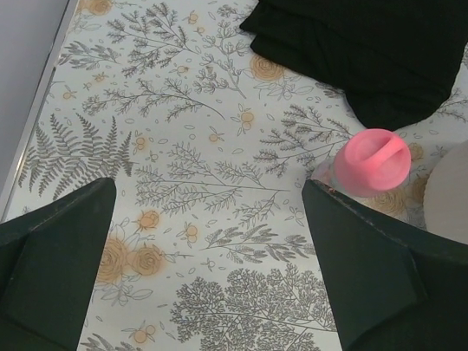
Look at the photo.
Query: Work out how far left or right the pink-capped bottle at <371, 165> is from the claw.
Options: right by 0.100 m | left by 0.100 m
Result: right by 0.100 m
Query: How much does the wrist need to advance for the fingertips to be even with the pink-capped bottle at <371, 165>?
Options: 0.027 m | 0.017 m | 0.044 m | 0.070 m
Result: 0.044 m
